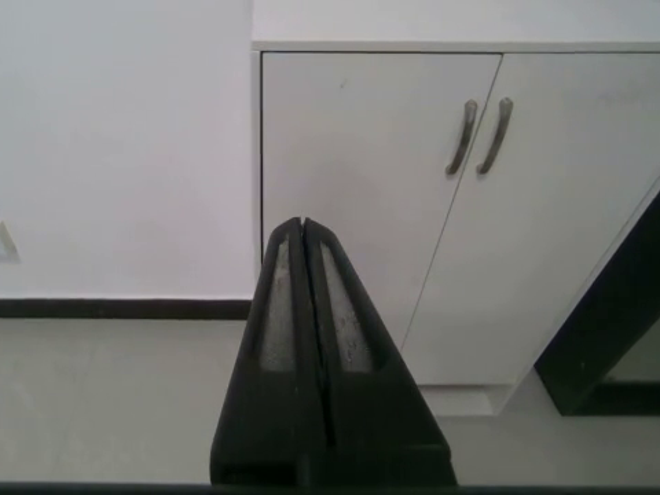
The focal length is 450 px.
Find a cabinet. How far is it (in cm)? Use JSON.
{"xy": [378, 179], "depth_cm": 57.9}
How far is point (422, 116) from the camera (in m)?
0.522
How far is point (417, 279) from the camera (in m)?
0.718
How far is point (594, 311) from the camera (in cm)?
89.0
